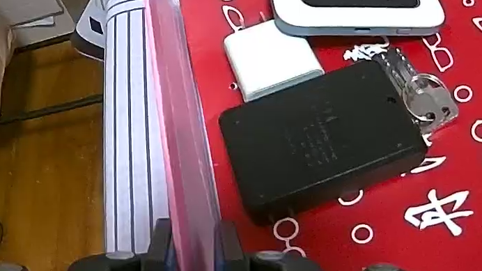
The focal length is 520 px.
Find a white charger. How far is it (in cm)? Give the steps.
Position in the image: (269, 59)
Endpoints: (232, 70), (307, 42)
Size in pixels = sqrt((307 - 232)^2 + (70 - 42)^2) = 80 px
Real size ≈ 4.3 cm
Distance from the camera = focal length * real size / size in pixels = 520 * 4.3 / 80 = 27.9 cm
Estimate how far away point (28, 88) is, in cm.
130.4
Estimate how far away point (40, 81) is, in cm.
130.6
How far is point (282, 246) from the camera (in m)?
0.233
